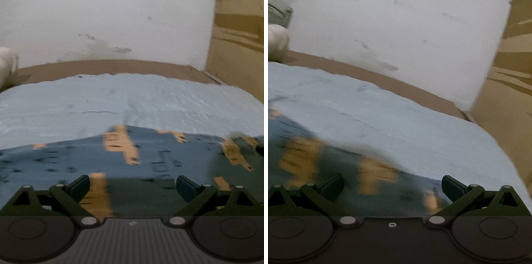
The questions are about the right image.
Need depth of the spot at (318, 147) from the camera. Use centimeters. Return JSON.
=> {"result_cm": 16.3}
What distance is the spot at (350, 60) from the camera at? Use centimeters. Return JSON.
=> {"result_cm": 128.0}
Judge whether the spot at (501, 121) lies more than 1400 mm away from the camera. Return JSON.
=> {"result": false}
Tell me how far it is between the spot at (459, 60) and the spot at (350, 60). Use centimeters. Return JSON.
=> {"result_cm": 98.4}
